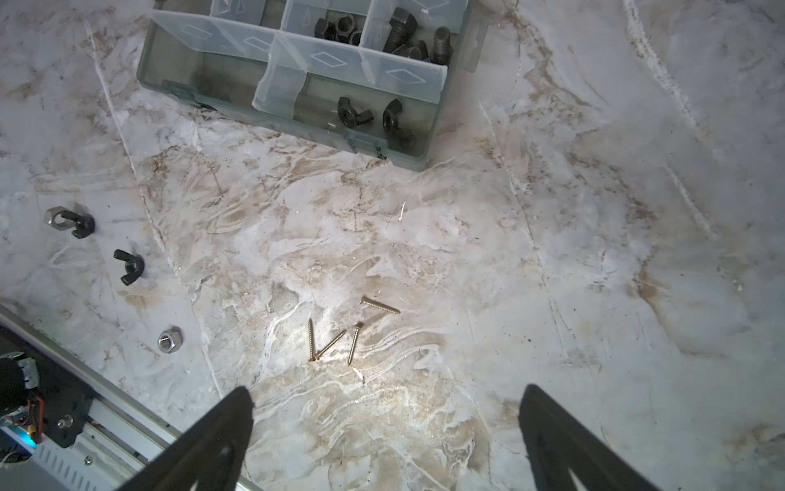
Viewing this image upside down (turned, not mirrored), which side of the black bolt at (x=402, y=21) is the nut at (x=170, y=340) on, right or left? right
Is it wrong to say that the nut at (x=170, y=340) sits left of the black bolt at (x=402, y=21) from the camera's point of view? no
